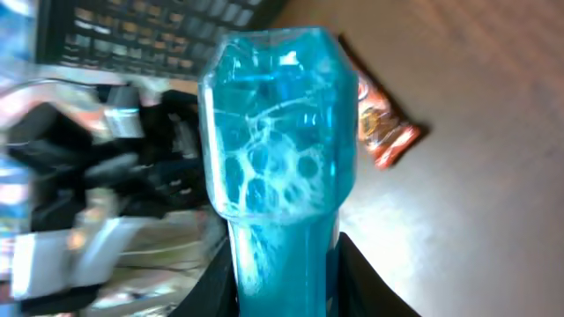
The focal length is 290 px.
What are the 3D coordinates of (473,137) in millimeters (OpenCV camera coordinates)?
(163, -16, 238)

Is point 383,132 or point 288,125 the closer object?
point 288,125

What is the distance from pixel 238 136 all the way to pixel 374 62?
290 mm

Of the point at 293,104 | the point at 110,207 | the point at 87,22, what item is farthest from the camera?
the point at 110,207

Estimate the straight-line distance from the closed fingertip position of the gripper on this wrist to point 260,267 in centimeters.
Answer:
3.3

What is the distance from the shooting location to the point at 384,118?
11.10 inches

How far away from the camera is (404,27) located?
287 millimetres

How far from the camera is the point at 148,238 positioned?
1.475 m

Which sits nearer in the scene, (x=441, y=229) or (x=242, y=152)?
(x=242, y=152)

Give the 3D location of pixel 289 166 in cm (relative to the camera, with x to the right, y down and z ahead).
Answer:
(0.2, 0.2, 6.0)

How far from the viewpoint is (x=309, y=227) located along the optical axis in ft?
0.204

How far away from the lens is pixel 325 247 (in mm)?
65

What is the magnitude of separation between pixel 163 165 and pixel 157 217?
0.501ft

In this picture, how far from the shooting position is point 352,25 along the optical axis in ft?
1.088

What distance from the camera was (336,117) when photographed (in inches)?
2.38

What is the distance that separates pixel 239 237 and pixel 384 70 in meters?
0.286

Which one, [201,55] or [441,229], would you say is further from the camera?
[201,55]

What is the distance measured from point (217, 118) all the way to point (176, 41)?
0.388 meters

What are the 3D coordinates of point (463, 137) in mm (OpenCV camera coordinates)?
(158, -17, 244)

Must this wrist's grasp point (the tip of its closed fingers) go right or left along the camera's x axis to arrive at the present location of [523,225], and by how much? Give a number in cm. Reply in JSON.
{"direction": "right", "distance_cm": 18.3}

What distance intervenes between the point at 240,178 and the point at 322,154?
0.060 ft

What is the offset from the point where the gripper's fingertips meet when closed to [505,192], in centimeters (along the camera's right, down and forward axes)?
(17.6, -0.7, 12.6)

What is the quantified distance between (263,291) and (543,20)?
280mm

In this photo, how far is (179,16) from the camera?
14.32 inches

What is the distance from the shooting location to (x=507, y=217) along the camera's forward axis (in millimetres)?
219

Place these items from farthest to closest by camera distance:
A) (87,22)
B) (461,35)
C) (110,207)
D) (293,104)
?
(110,207), (87,22), (461,35), (293,104)

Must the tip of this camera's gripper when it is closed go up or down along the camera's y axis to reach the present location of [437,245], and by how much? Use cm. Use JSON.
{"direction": "down", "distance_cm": 4.4}
